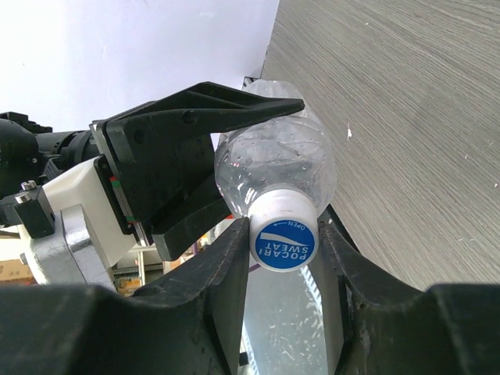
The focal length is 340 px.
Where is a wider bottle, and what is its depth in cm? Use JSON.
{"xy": [276, 179], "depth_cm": 16.9}
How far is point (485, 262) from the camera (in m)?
0.268
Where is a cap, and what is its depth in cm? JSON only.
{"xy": [283, 211], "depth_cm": 13.5}
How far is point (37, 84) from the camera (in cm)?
61.1
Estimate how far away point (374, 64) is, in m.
0.380
